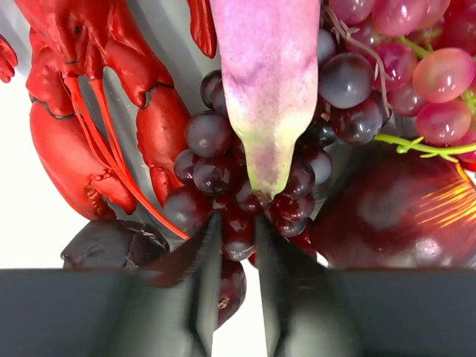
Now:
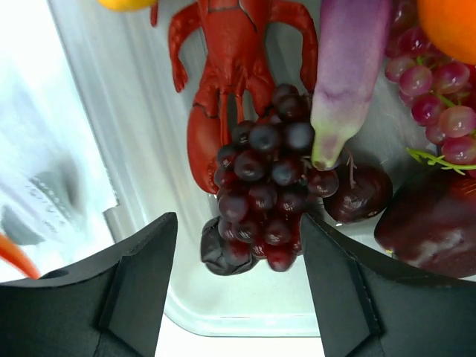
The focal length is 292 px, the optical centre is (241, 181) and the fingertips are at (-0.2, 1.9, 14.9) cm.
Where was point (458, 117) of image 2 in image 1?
[444, 68]
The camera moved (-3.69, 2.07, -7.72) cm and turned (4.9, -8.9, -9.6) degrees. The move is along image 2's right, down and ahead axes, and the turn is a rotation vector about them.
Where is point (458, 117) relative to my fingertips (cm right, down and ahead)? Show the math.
Match in image 1: (444, 68)
Lens distortion: small
With the camera's turn undone = (444, 68) rotated by (-4.9, 8.9, 9.6) degrees = (530, 125)
Shift in x = 530 - 458 = 72 px
Pixels from centre = 530 - 241 = 289 px
Depth = (focal length × move right - pixels from centre × move ahead) / shift = (292 × (-3.69) - 289 × (-7.72)) / 72 = (-1077.48 - (-2231.08)) / 72 = 1153.6 / 72 = 16.0 cm
Right of the camera ≈ 12.1 cm
Down from the camera ≈ -3.6 cm
From the fingertips = (right, down, depth) - fingertips = (12.1, -3.6, 16.0) - (-0.2, 1.9, 14.9) = (12.3, -5.5, 1.1) cm
Is that point where the fingertips would close? no
